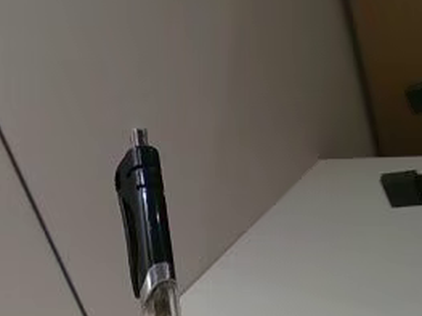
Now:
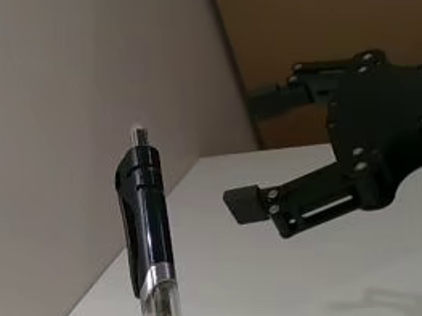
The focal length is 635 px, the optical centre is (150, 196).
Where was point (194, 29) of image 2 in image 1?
[324, 31]
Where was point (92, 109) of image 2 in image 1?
[222, 100]
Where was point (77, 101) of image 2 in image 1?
[210, 92]
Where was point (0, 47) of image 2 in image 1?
[146, 34]
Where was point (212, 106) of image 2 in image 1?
[334, 109]
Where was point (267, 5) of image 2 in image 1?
[401, 11]
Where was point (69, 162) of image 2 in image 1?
[197, 149]
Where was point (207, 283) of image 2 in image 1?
[324, 276]
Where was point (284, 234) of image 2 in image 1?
out of view
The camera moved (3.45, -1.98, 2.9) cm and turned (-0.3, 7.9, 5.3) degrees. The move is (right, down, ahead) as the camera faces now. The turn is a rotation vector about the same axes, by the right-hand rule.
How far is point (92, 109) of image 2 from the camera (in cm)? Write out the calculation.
In image 1: (222, 100)
Lens distortion: small
Without the rotation = (222, 100) rotated by (0.3, -7.9, -5.3) degrees = (125, 95)
Shift in x = 125 - 92 = 33 px
Pixels from centre = 125 - 150 = -25 px
Depth = (focal length * move right - pixels from centre * move ahead) / shift = (635 * 3.45 - (-25) * 2.9) / 33 = (2190.75 - (-72.5)) / 33 = 2263.25 / 33 = 68.6 cm
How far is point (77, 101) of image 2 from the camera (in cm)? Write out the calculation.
In image 1: (210, 92)
Lens distortion: small
Without the rotation = (210, 92) rotated by (0.3, -7.9, -5.3) degrees = (112, 88)
Shift in x = 112 - 77 = 35 px
Pixels from centre = 112 - 150 = -38 px
Depth = (focal length * move right - pixels from centre * move ahead) / shift = (635 * 3.45 - (-38) * 2.9) / 35 = (2190.75 - (-110.2)) / 35 = 2300.95 / 35 = 65.7 cm
